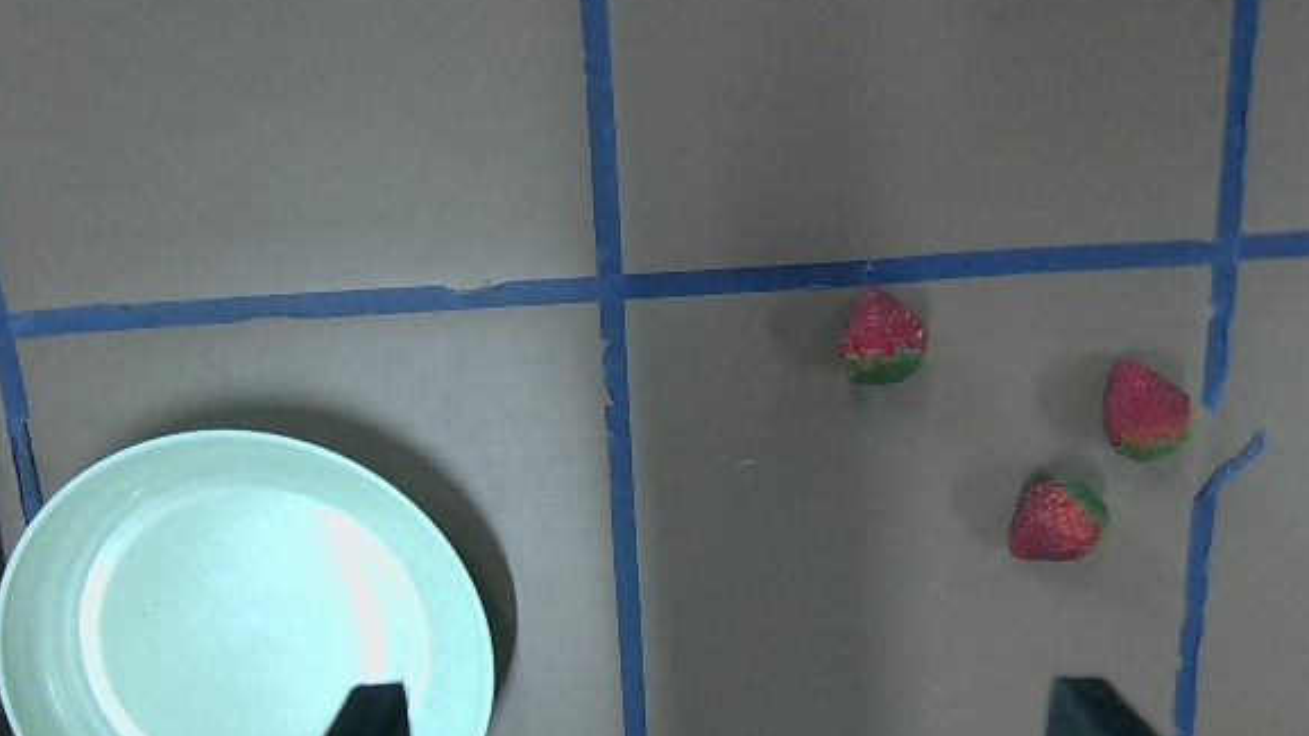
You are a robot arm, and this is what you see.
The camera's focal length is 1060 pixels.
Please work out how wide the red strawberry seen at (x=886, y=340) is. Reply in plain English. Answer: Measured across, the red strawberry seen at (x=886, y=340) comes to 3.0 cm.
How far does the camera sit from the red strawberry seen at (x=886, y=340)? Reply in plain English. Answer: The red strawberry seen at (x=886, y=340) appears at a camera distance of 38.4 cm.
